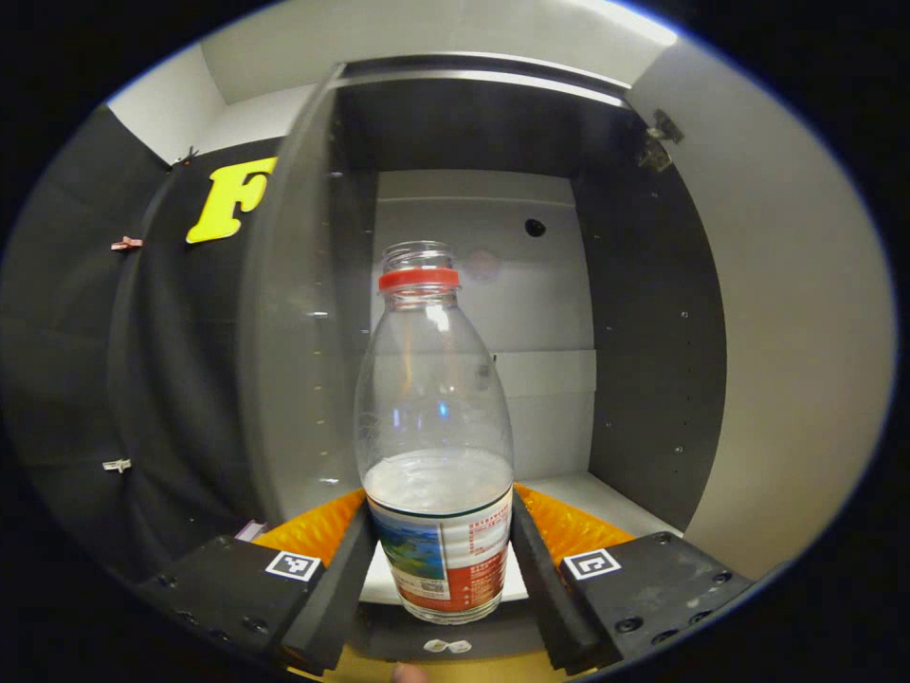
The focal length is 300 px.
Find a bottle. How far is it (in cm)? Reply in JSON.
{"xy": [436, 446], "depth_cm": 9.3}
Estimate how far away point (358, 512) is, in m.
0.107
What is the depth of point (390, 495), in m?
0.093
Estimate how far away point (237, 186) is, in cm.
60.1
